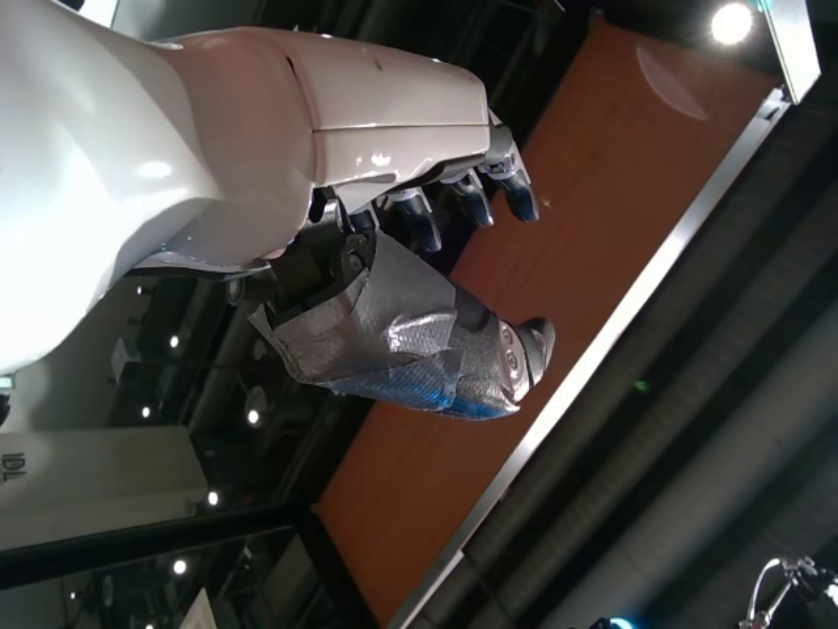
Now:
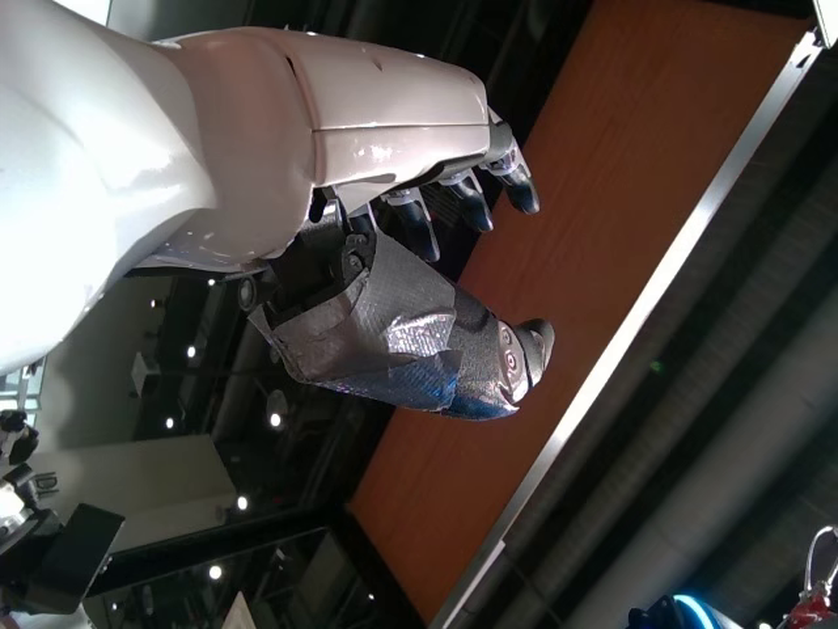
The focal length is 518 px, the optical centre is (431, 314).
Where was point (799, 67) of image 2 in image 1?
[767, 119]
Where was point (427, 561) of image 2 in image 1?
[387, 566]
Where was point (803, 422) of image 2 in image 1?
[772, 456]
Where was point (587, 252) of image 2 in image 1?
[562, 276]
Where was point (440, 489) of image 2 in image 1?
[405, 496]
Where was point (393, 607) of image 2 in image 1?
[351, 611]
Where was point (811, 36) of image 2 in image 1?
[778, 92]
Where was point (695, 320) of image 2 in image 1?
[675, 348]
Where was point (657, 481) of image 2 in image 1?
[628, 505]
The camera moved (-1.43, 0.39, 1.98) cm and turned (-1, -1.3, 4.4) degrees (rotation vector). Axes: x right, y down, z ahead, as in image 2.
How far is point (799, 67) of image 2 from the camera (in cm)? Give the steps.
Match in image 1: (767, 119)
Lens distortion: small
Without the rotation = (767, 119) rotated by (1, 1.3, -4.4) degrees = (770, 79)
Parallax in x = 770 − 799 = -29 px
Pixels from centre = 770 − 431 = 339 px
Depth = (focal length × move right − pixels from centre × move ahead) ÷ parallax = (518 × (-1.43) − 339 × 1.98) ÷ (-29) = (-740.74 − 671.22) ÷ (-29) = -1411.96 ÷ (-29) = 48.7 cm
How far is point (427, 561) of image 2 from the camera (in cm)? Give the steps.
Match in image 1: (387, 566)
Lens distortion: small
Without the rotation = (387, 566) rotated by (1, 1.3, -4.4) degrees = (418, 557)
Parallax in x = 418 − 427 = -9 px, too small to triangulate
Estimated depth ≈ 77.4 cm
